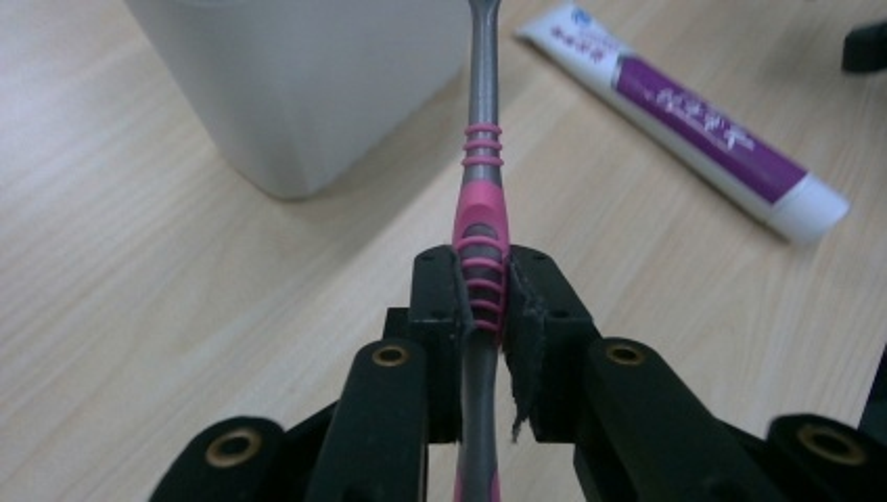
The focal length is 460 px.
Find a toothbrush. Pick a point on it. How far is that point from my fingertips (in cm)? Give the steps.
Where the fingertips would meet: pixel (482, 281), depth ≈ 11.4 cm
Toothbrush: pixel (482, 218), depth ≈ 9.8 cm
Ahead = object depth - fingertip depth = 9.8 - 11.4 = -1.6 cm
Right of the fingertips ≈ -0.1 cm
Down from the fingertips ≈ -1.5 cm
Distance = sqrt(ahead^2 + right^2 + down^2) = sqrt((-1.6)^2 + (-0.1)^2 + (-1.5)^2) = 2.2 cm
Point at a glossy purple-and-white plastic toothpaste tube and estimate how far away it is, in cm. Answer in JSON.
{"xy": [783, 195], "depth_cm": 21.6}
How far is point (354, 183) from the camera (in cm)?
23.2
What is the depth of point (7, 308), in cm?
19.0
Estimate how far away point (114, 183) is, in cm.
22.1
